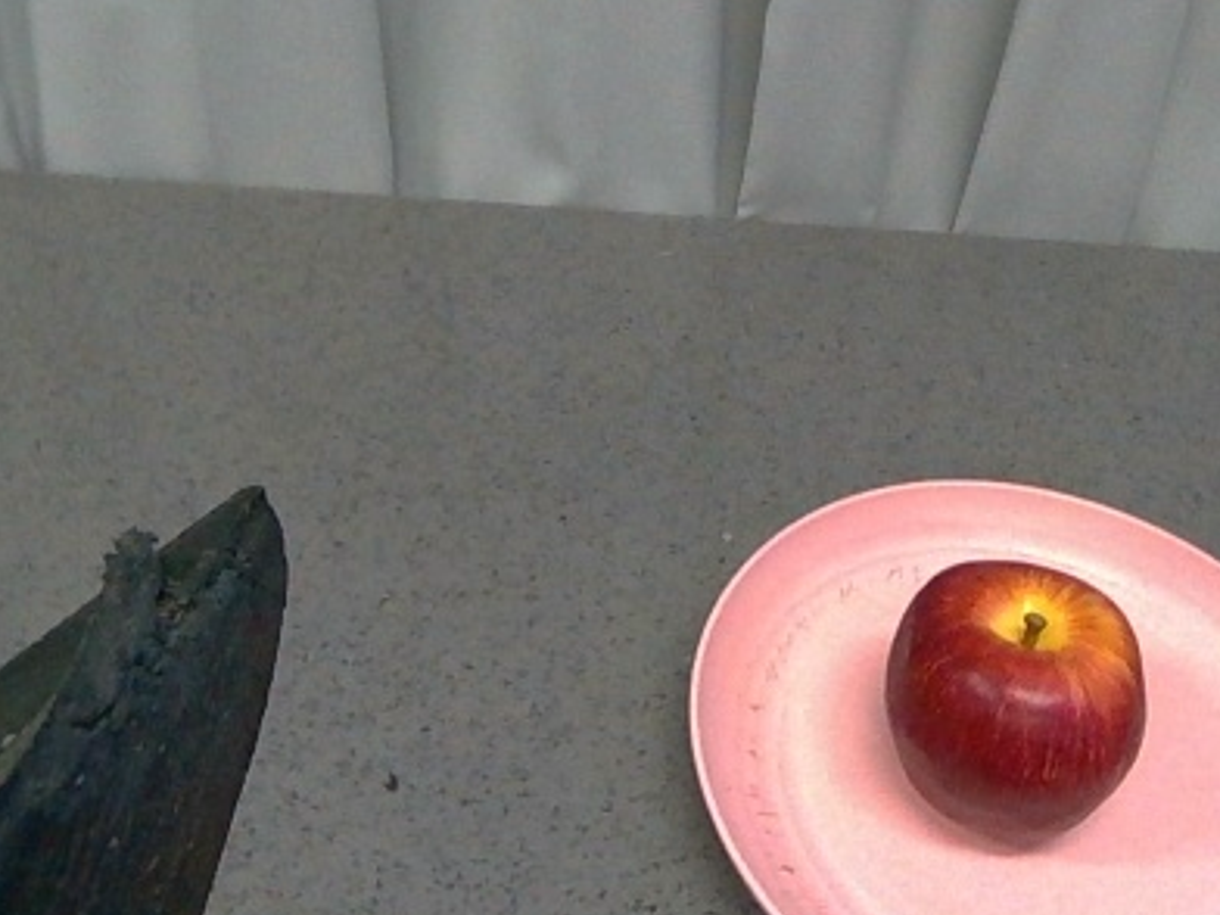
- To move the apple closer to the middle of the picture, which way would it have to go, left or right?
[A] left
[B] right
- [A] left
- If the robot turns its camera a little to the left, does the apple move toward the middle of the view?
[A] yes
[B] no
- [B] no
